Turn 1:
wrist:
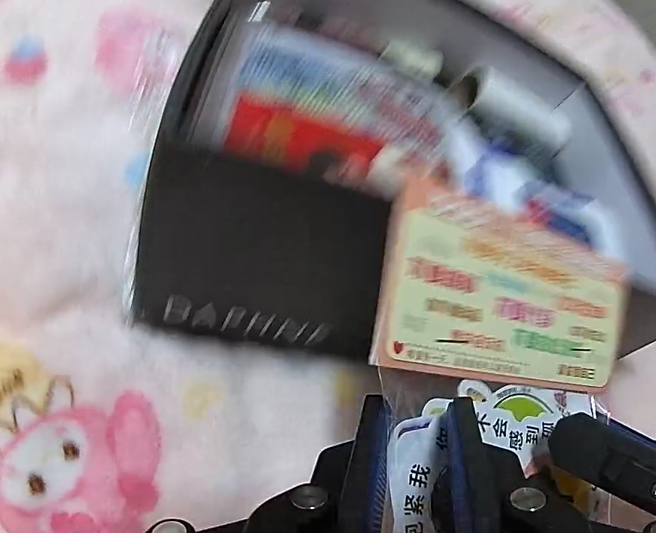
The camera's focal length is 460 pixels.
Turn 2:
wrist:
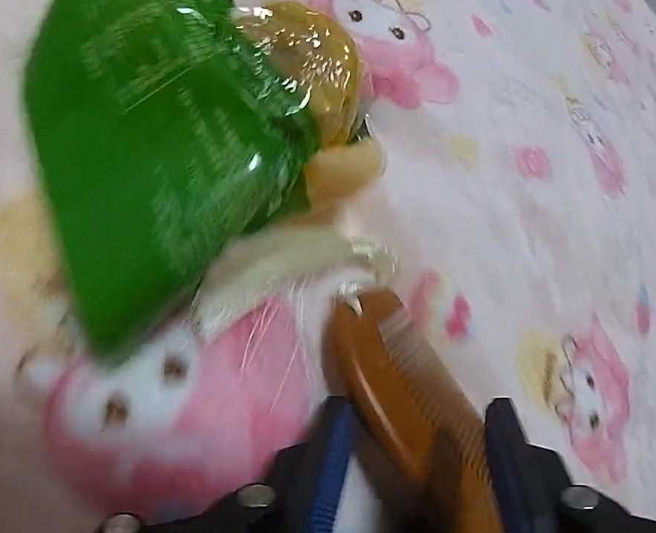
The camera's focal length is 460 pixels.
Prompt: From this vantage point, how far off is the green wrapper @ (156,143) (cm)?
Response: 9.4 cm

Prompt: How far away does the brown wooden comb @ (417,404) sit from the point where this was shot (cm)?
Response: 12.1 cm

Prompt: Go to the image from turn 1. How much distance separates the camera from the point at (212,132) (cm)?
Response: 20.2 cm

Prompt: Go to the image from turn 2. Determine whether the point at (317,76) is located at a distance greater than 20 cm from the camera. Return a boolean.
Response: false

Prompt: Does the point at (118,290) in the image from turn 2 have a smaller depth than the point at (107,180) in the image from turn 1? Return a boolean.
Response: true

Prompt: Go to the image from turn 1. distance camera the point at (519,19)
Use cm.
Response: 56.5 cm

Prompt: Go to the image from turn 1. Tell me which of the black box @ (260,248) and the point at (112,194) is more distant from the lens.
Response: the point at (112,194)

